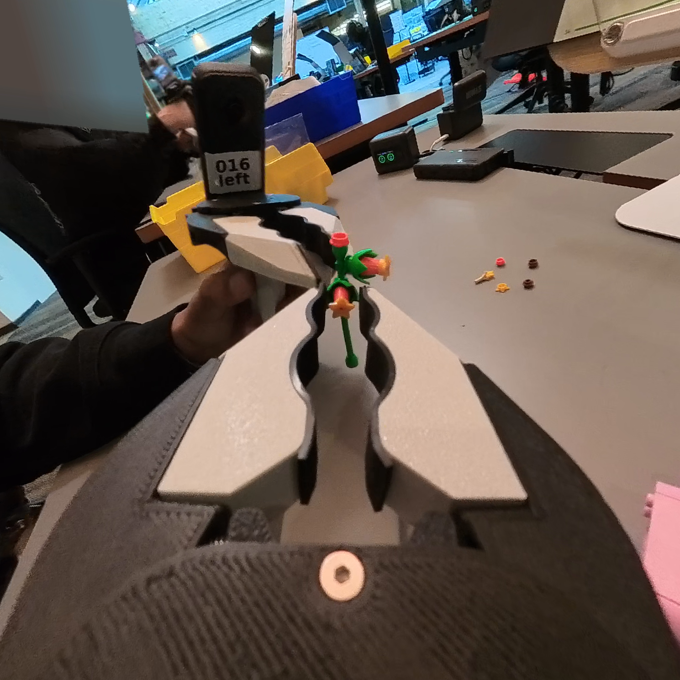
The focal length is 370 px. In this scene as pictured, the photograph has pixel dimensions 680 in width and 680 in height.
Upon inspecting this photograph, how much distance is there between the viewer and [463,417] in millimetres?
79

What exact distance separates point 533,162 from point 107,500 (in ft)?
1.810

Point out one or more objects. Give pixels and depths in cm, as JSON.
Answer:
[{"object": "stem", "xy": [348, 334], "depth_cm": 17.5}, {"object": "yellow bin", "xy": [295, 177], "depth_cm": 60.1}, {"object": "grey table", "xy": [570, 357], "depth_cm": 22.2}]

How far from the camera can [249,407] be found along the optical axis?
0.082 metres

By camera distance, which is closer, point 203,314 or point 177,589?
point 177,589

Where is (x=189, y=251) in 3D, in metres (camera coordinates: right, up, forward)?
(-0.240, 0.145, 0.582)

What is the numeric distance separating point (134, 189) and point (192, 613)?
1.061 metres

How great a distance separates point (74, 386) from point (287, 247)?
0.849 ft

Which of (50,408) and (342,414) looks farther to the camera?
(50,408)

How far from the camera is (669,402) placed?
182mm

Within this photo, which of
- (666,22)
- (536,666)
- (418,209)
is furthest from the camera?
(418,209)

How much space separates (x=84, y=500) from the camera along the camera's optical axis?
6.5cm

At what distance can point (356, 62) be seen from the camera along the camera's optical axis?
159.01 inches

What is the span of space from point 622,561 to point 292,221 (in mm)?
204

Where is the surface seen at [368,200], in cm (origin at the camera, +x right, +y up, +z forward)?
(4.7, 22.9, 58.1)

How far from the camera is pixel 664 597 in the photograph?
109mm

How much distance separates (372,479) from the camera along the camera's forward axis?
7.9 cm

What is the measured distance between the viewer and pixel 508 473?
6.9 centimetres
